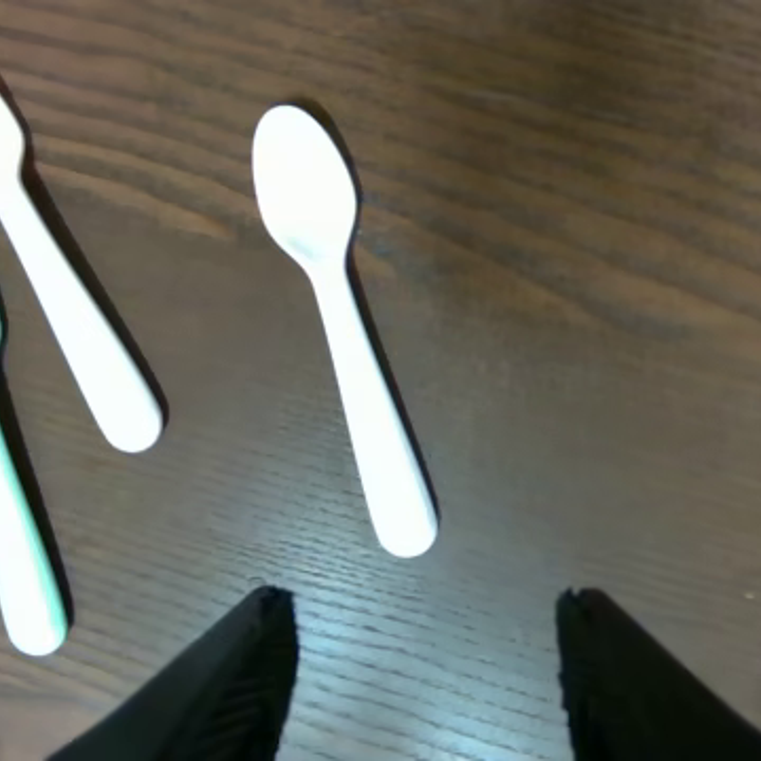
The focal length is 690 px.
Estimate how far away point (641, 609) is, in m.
0.249
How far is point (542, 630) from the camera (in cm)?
25.0
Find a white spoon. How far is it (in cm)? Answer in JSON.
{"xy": [303, 182], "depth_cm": 23.5}
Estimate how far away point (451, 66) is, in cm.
23.9
